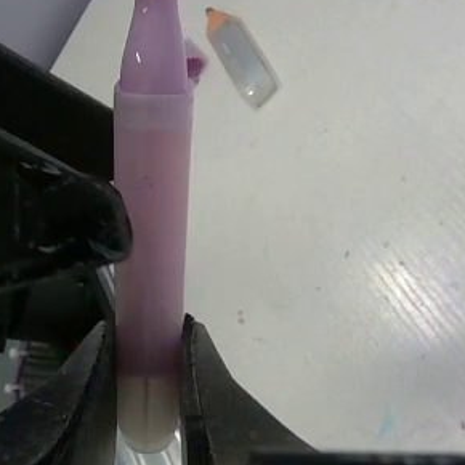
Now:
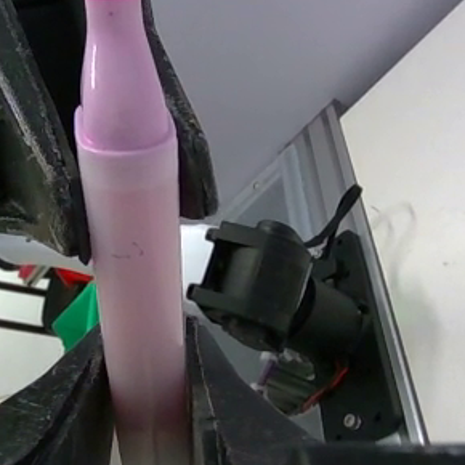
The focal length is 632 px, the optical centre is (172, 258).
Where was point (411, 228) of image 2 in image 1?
hidden
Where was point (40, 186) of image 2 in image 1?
moved
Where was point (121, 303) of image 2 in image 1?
moved
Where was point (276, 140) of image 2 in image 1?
out of view
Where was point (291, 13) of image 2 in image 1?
out of view
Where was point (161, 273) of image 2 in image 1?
moved
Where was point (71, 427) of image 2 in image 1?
on the gripper
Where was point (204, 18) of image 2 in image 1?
out of view
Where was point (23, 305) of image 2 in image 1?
out of view
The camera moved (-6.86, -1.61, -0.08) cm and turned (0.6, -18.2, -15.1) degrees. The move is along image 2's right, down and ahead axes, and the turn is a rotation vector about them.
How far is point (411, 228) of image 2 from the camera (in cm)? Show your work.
Match in image 1: hidden, so can't triangulate
Depth: about 52.8 cm
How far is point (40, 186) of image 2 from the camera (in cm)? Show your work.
Match in image 1: it moved, so can't triangulate
Depth: about 10.9 cm
